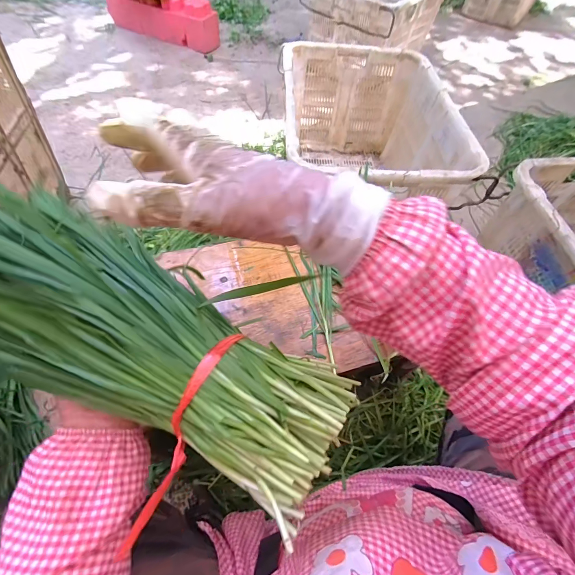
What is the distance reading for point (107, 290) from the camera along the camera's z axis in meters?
0.243

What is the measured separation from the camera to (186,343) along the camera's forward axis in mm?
240

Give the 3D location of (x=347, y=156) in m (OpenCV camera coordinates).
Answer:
(0.230, -0.506, 1.206)

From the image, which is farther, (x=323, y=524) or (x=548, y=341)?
(x=323, y=524)

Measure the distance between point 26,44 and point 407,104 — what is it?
1.613m

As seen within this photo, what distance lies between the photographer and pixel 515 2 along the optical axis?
66.50 inches

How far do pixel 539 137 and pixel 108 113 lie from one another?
5.537 ft

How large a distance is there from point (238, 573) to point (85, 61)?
6.140ft

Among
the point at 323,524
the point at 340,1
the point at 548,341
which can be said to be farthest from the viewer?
the point at 340,1

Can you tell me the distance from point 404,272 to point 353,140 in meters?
1.193

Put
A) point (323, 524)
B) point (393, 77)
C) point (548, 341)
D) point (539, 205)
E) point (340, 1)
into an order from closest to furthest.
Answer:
1. point (548, 341)
2. point (323, 524)
3. point (539, 205)
4. point (393, 77)
5. point (340, 1)

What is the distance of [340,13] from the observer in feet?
4.082

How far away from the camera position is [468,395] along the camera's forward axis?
0.196m

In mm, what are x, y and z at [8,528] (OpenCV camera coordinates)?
(-199, 172, 223)

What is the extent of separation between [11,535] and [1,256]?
0.200 metres

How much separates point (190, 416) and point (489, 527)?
0.337 m

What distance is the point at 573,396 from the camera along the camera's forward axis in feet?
0.529

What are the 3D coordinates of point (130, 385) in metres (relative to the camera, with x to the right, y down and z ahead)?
(-0.117, 0.073, 0.233)

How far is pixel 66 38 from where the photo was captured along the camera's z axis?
145.2 centimetres

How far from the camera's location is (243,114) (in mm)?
1304

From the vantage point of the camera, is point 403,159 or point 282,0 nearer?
point 403,159

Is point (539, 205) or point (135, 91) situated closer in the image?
point (539, 205)

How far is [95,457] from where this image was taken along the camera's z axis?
0.813ft
